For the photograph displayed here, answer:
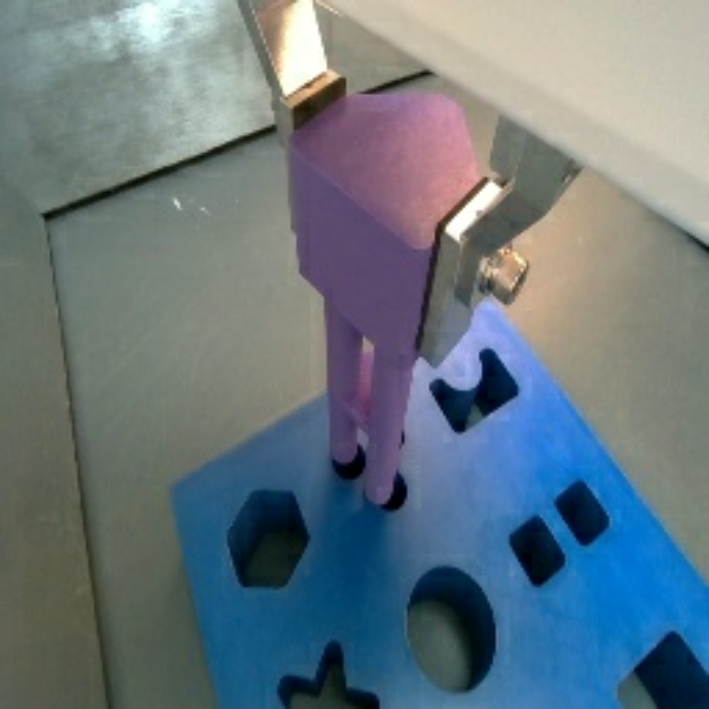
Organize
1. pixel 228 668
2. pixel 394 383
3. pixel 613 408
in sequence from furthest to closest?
1. pixel 613 408
2. pixel 228 668
3. pixel 394 383

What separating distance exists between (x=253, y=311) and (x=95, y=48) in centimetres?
25.2

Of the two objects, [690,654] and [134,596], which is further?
[134,596]

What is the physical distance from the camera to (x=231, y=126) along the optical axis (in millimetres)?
457

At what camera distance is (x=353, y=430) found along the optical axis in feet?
0.718

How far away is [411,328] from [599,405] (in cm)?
24.4

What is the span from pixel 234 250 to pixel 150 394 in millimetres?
124

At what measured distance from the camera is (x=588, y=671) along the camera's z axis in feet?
0.644

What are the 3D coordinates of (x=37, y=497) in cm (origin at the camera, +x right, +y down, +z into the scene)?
(-18.4, 6.3, 25.6)

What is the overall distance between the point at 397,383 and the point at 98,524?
22.3cm

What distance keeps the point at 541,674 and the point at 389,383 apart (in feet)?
0.417

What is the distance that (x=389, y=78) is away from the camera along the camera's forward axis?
20.26 inches

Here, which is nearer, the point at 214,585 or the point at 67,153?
the point at 214,585

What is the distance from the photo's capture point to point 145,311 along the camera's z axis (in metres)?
0.359

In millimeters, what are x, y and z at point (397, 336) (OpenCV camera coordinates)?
(18, -5, 151)

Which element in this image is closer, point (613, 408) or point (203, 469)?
point (203, 469)

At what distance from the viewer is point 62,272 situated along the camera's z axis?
38.1cm

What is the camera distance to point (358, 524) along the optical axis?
0.747 feet

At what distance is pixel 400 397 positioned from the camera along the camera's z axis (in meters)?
0.173

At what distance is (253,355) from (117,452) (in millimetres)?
108

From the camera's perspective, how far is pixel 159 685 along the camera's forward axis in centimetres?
23.7

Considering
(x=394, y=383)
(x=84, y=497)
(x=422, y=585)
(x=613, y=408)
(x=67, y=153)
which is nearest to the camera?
(x=394, y=383)

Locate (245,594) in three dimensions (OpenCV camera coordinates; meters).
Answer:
(-0.050, 0.087, 0.212)
